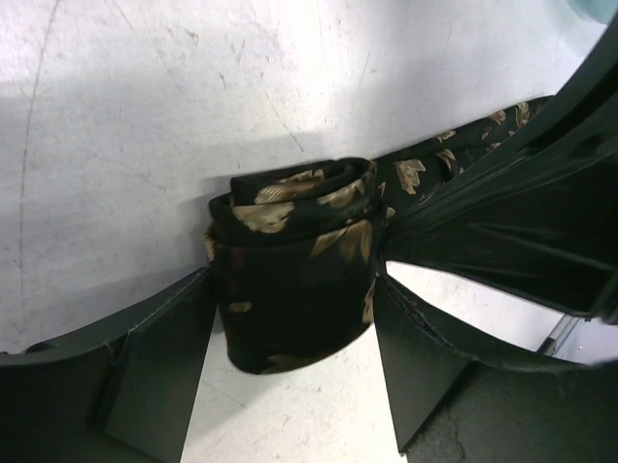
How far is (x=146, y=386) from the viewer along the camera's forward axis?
0.283 feet

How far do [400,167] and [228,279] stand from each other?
12.7cm

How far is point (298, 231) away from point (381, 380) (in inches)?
6.78

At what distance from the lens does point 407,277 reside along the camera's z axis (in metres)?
0.254

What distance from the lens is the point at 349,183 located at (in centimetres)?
13.6

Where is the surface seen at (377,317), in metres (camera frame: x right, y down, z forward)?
(0.025, 0.031, 0.137)

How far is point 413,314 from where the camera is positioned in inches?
3.84

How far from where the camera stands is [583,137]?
11.9 cm

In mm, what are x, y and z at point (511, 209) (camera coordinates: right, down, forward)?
(74, -8, 139)

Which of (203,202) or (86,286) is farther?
(203,202)

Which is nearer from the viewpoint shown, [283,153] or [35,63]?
[35,63]

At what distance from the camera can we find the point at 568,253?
0.138 meters

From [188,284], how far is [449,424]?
3.37 inches

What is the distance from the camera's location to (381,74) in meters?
0.203

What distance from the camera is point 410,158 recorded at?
22.4 centimetres

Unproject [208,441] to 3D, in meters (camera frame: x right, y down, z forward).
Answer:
(-0.044, 0.092, 0.165)

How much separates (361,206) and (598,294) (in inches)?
3.53

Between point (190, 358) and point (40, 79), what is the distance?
92 millimetres

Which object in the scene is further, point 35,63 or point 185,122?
point 185,122

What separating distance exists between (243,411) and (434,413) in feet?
0.408

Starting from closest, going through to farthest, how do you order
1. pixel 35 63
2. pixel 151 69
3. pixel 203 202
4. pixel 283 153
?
1. pixel 35 63
2. pixel 151 69
3. pixel 203 202
4. pixel 283 153

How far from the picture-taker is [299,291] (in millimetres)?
128

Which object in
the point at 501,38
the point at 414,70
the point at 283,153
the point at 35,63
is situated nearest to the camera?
the point at 35,63
